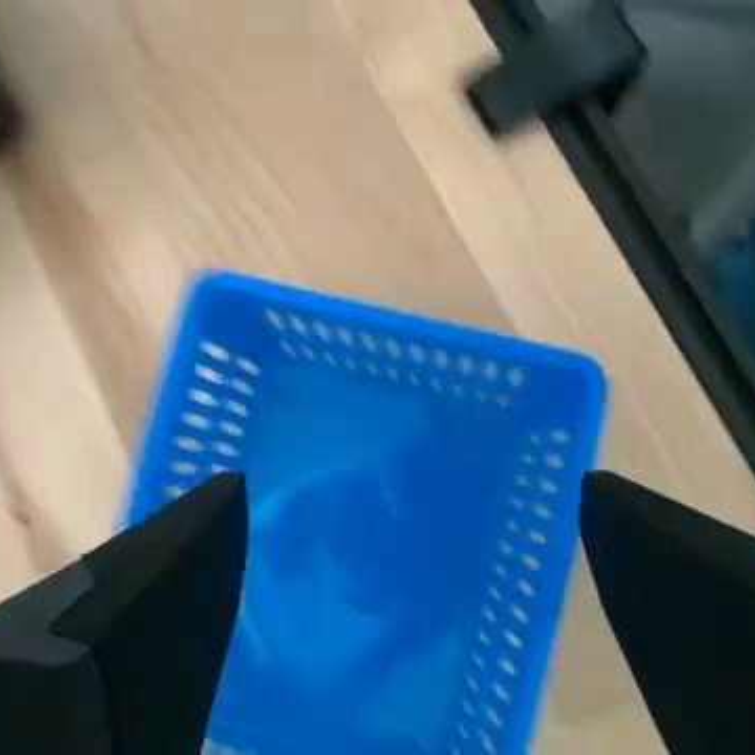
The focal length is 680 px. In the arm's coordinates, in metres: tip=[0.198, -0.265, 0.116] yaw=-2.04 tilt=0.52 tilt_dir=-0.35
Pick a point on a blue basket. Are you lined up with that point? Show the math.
Blue basket: at (403, 426)
Going straight down, the gripper lands at: (406, 498)
Offset right in the picture ≈ -0.001 m
Offset up in the picture ≈ 0.025 m
Picture right, in the arm's axes = (cos(yaw), sin(yaw)) = (cos(-2.04), sin(-2.04)) = (-0.452, -0.892)
Picture up, in the arm's axes = (-sin(yaw), cos(yaw)) = (0.892, -0.452)
Move = offset right · picture right + offset up · picture up = -0.001 · (-0.452, -0.892) + 0.025 · (0.892, -0.452) = (0.023, -0.010) m
New position = tip + move = (0.198, -0.265) + (0.023, -0.010) = (0.221, -0.275) m
Distance to move = √(0.023² + (-0.010)²) = 0.025 m
Lined up (within 0.02 m)? 0.025 ≥ 0.02, so no
